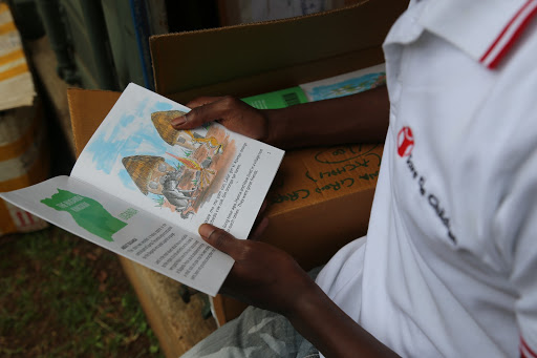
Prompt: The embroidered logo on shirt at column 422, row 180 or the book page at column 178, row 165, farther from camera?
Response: The book page, by depth.

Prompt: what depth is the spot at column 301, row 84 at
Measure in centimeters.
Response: Somewhere near 85.0 centimeters.

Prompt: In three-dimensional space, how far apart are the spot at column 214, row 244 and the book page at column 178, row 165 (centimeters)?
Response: 9.6 centimeters or so.

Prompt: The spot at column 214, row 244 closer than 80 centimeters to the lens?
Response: yes

